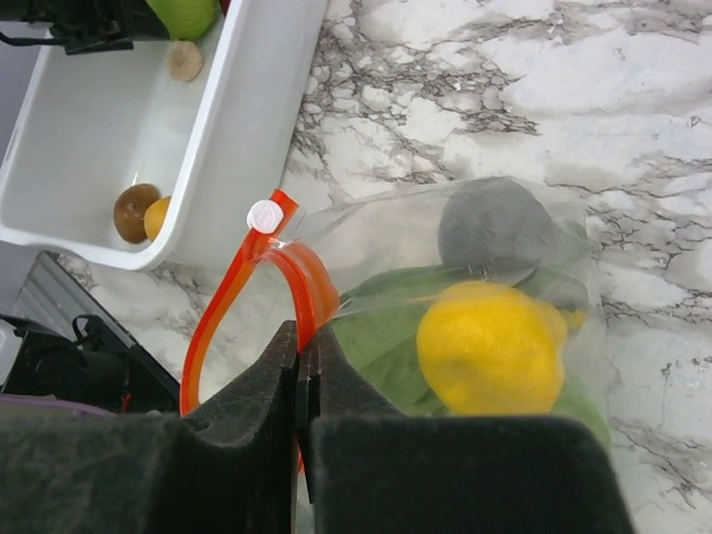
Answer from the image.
Comparing how far the spot at (457, 299) and the spot at (609, 164) are from the camera, the nearer is the spot at (457, 299).
Comparing how far the spot at (92, 362) and the spot at (199, 181) are from the camera, the nearer is the spot at (199, 181).
Comparing how far the spot at (665, 433) and the spot at (186, 76) are from the camera, the nearer is the spot at (665, 433).
The spot at (678, 226) has a depth from the camera of three hundred forty-three millimetres.
Between the spot at (92, 362) and the spot at (665, 433), the distance is five hundred twenty-two millimetres.
